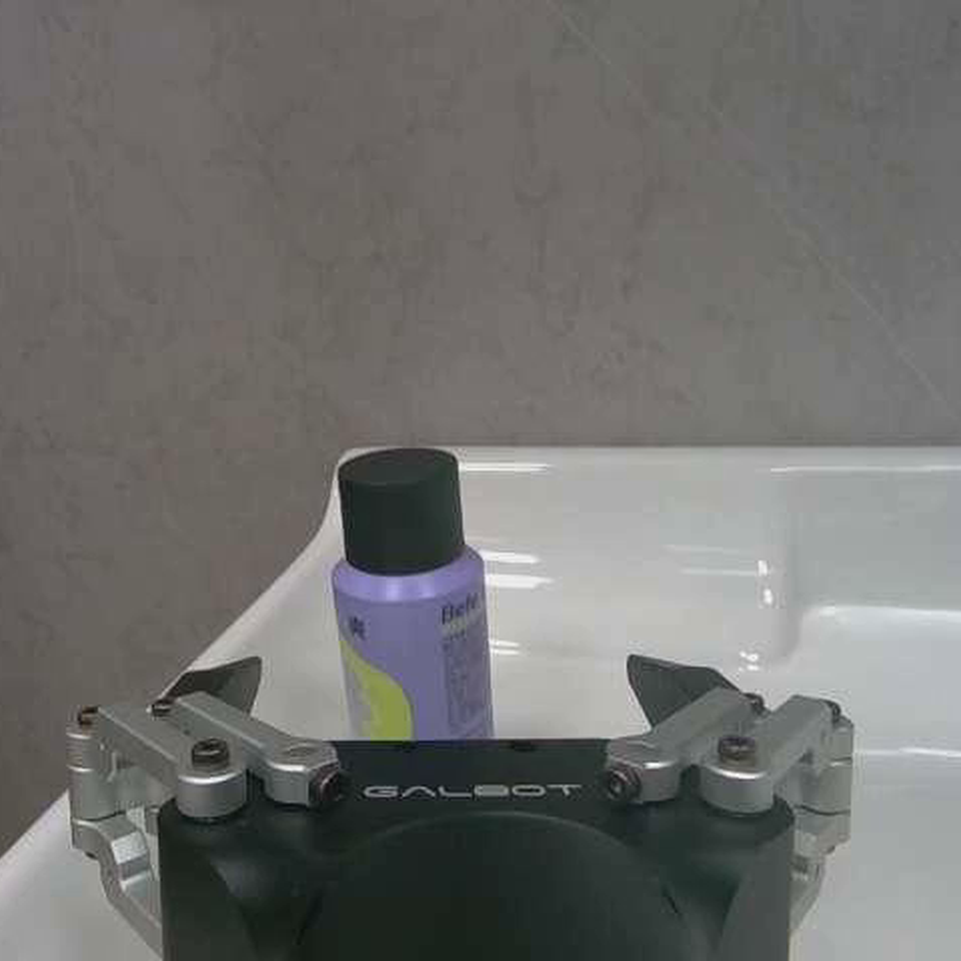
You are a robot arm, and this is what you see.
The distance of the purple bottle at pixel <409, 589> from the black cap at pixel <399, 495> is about 2.5 centimeters.
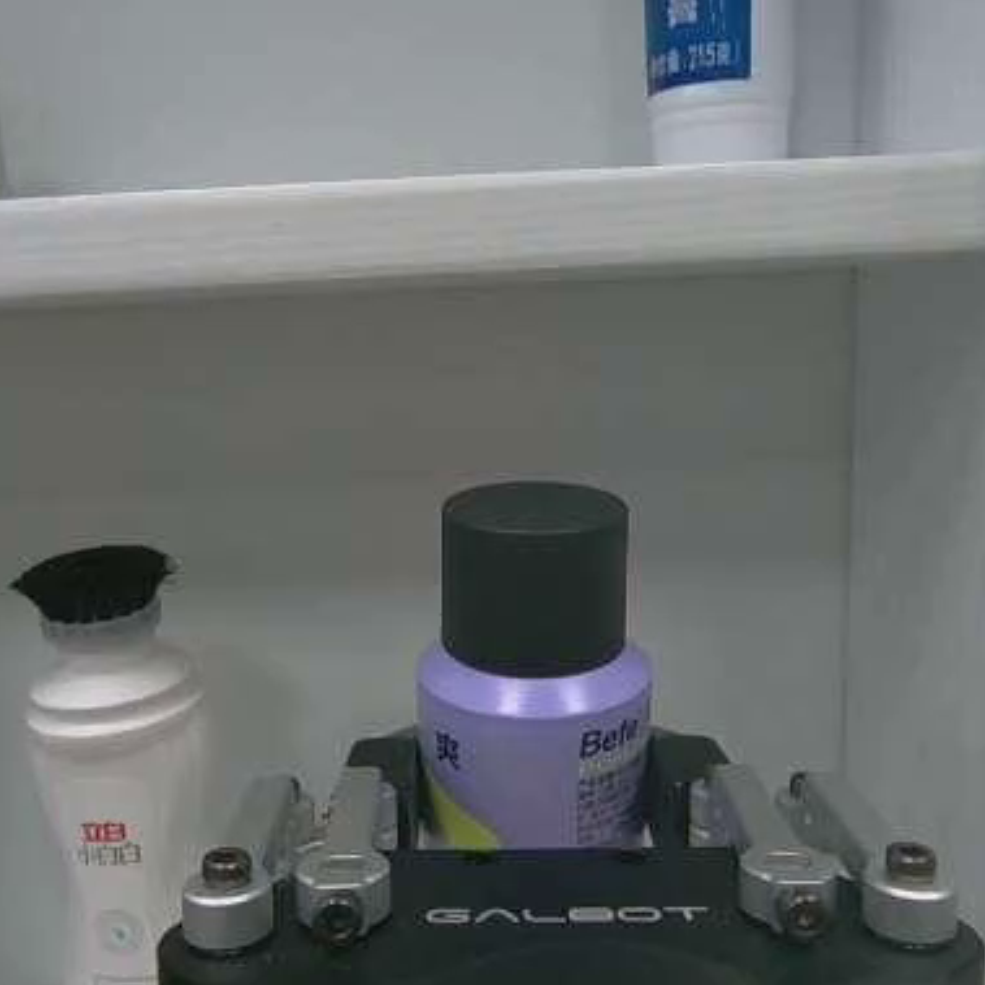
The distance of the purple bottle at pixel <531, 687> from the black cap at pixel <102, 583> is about 11.1 centimeters.
